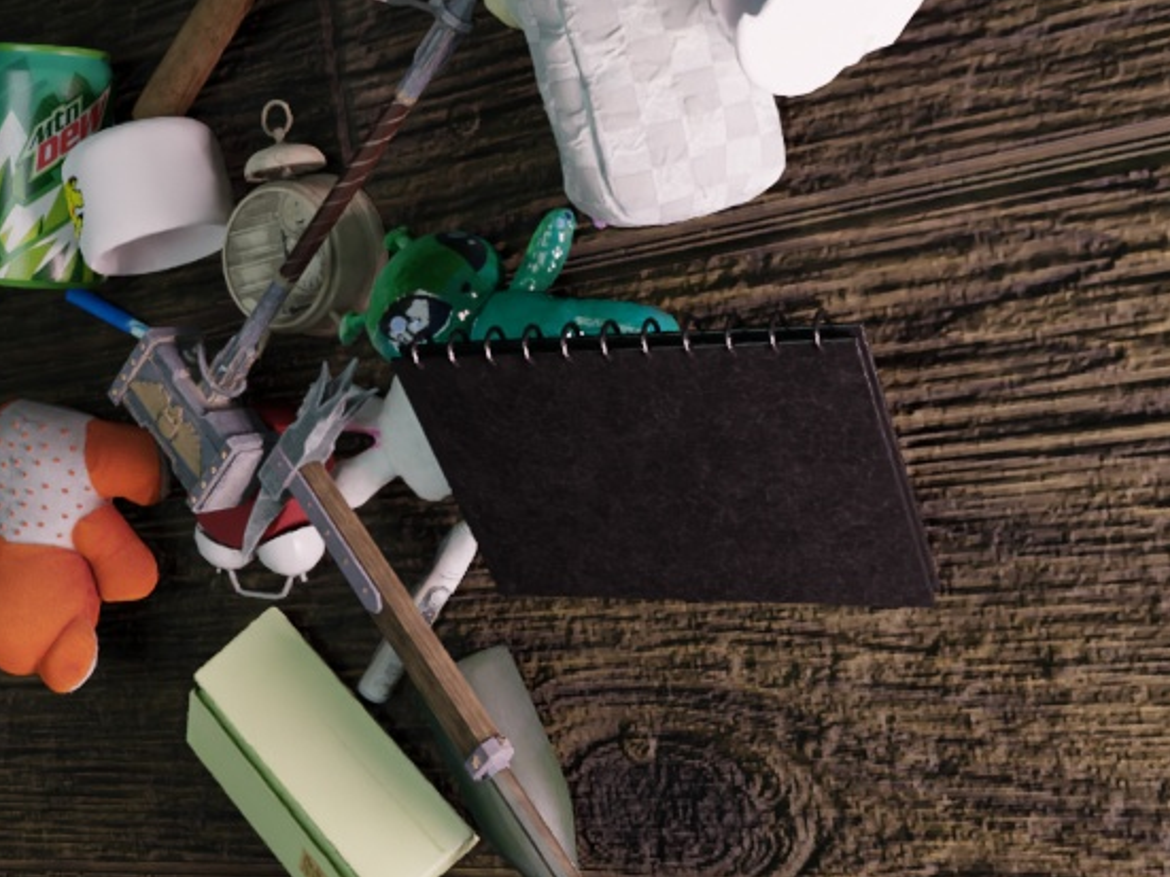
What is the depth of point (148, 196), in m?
1.110
